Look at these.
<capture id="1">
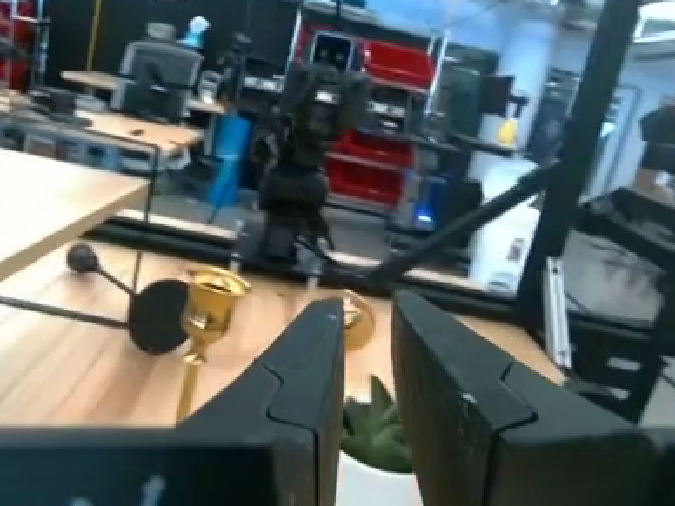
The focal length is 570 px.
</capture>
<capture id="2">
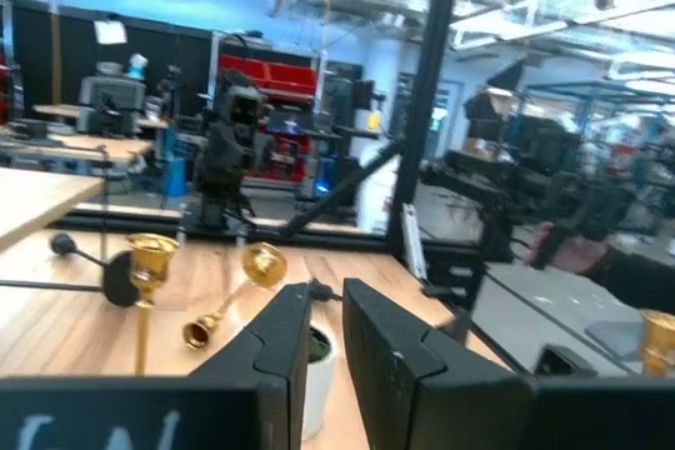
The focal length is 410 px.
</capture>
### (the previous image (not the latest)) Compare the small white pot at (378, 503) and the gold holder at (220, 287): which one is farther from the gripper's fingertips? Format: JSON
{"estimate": "small white pot"}

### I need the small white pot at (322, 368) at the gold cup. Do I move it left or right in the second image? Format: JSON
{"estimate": "right"}

